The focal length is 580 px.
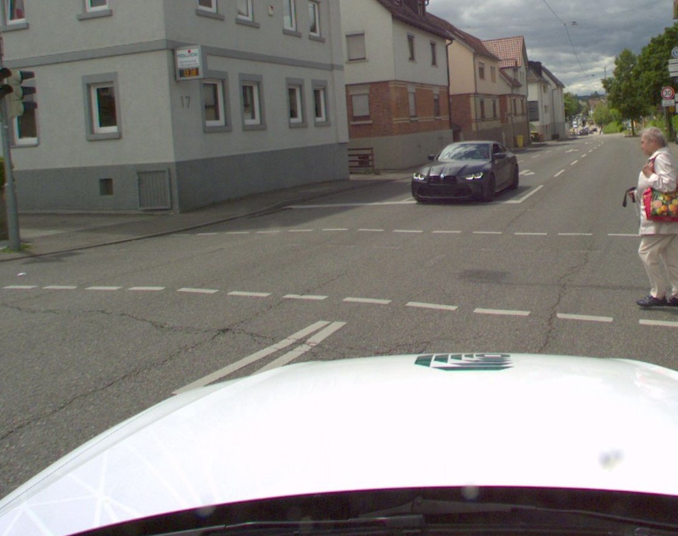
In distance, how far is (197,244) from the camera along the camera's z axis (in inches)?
415

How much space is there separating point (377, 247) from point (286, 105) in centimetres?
1224

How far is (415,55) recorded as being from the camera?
97.0 ft

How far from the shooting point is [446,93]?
34.4 m

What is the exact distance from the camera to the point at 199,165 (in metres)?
15.9

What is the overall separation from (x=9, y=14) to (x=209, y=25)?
5.54 m

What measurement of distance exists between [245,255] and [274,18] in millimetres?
12325

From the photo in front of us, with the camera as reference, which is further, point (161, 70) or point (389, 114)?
point (389, 114)

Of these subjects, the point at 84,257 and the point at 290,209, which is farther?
the point at 290,209

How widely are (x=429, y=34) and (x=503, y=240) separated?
26275mm

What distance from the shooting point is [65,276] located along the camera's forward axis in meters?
8.62

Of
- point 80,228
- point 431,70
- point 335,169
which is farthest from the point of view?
point 431,70

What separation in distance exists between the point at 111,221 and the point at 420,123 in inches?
756

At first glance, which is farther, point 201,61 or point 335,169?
point 335,169

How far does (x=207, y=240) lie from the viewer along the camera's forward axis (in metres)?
11.1

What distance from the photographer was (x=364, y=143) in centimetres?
2873

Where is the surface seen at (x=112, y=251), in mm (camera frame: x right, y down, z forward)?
(-3628, -378, 10790)

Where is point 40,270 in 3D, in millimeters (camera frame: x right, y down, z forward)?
(-4119, -86, 9547)

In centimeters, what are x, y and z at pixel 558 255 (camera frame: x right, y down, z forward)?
(273, -11, 704)

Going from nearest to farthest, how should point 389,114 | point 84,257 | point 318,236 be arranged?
point 318,236 → point 84,257 → point 389,114

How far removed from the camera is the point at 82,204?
16882 mm

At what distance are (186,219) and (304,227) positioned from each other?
13.8 feet

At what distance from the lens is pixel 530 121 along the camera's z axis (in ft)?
194
